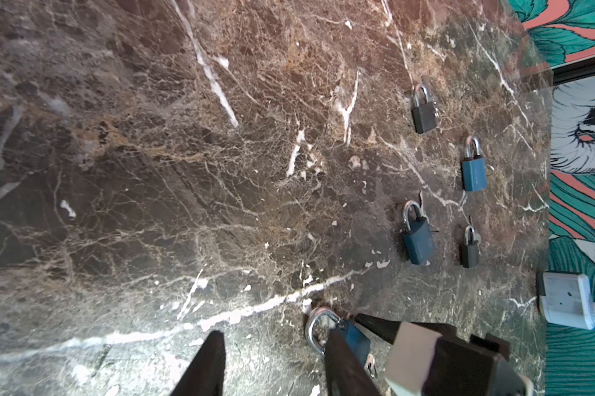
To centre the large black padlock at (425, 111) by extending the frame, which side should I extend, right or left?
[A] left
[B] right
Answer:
B
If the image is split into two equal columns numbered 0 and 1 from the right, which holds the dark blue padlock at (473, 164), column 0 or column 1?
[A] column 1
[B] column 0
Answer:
B
